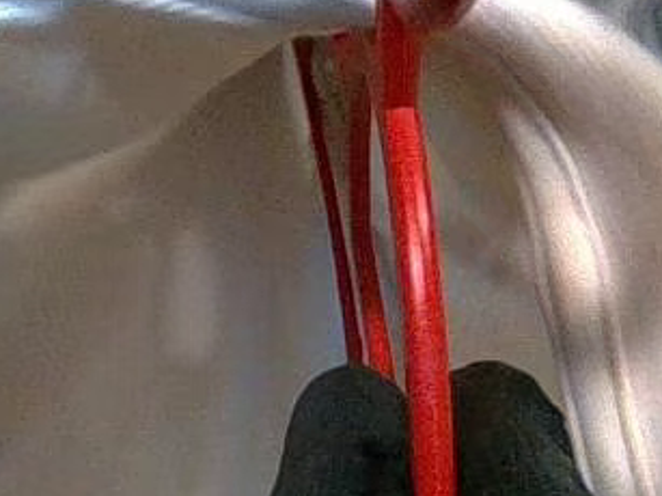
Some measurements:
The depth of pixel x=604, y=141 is 0.094 m.
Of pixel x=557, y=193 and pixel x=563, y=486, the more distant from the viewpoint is pixel x=557, y=193.
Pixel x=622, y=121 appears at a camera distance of 0.093 m.
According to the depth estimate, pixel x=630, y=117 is 0.093 m from the camera.
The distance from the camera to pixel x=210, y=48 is 0.097 m.
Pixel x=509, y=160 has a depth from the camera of 0.101 m.
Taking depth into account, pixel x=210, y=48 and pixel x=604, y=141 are 0.043 m apart.
